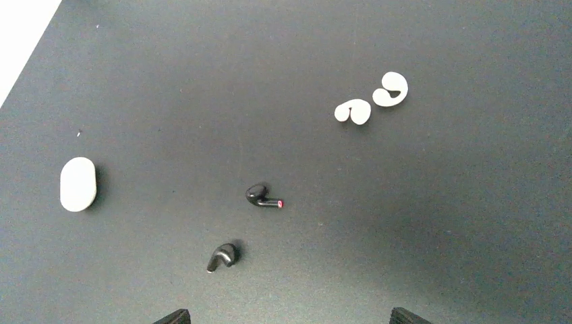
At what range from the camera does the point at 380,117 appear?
0.763 feet

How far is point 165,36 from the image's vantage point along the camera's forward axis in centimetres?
40.5

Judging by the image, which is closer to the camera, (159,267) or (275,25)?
(159,267)

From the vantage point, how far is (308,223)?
0.734 ft

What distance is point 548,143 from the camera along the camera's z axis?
7.18 inches

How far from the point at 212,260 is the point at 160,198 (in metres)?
0.10

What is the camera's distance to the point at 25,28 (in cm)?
62.4

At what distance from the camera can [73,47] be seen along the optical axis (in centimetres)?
51.2

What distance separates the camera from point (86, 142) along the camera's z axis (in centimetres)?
38.3

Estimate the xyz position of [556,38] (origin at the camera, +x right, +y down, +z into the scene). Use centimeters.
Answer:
(19.3, -8.8, 20.4)

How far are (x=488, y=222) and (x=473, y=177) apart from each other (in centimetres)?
3.0

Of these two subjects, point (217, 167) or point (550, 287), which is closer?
point (550, 287)

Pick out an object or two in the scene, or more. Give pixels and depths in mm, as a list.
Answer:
- white oval case (77, 184): 327 mm

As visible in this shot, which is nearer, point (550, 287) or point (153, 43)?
point (550, 287)

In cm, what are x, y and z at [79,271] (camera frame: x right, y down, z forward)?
(-21.1, 11.2, 29.9)

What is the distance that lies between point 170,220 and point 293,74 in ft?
0.60

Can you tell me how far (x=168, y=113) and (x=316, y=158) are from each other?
0.19 meters

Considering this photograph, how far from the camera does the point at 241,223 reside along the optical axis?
247 millimetres
